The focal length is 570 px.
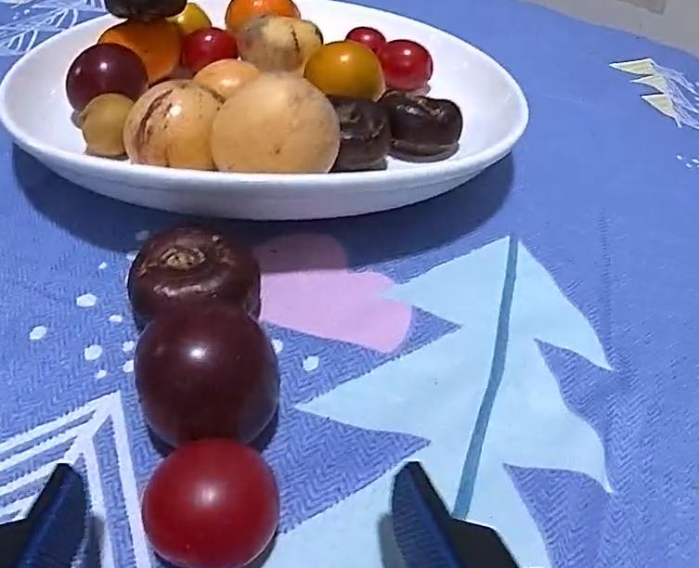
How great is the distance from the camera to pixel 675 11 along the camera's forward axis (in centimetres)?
112.4

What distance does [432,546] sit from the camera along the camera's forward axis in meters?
0.09

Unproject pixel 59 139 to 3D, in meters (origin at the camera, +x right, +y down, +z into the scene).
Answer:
(-0.128, -0.068, 0.230)

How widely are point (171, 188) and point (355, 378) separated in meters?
0.08

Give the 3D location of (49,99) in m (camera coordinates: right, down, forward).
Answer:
(-0.149, -0.099, 0.254)

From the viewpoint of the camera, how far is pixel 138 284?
166 mm

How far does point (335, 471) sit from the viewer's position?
0.484 feet

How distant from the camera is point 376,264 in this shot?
0.694ft

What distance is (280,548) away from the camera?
12.9 centimetres

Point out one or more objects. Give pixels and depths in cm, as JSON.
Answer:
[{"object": "dark mangosteen", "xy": [194, 270], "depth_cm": 17.0}, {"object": "purple plum", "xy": [206, 377], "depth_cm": 12.9}, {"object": "red tomato", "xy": [211, 507], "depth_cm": 11.0}, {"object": "plate", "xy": [503, 103], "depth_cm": 27.2}]

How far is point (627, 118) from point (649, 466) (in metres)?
0.29

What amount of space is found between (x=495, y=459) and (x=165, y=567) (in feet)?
0.31

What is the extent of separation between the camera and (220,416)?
0.427ft

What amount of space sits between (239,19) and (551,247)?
0.22m

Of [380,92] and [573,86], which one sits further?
[573,86]

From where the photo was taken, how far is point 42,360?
0.16m

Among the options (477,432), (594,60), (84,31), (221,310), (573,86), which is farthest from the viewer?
(594,60)

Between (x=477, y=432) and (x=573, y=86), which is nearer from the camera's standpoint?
(x=477, y=432)
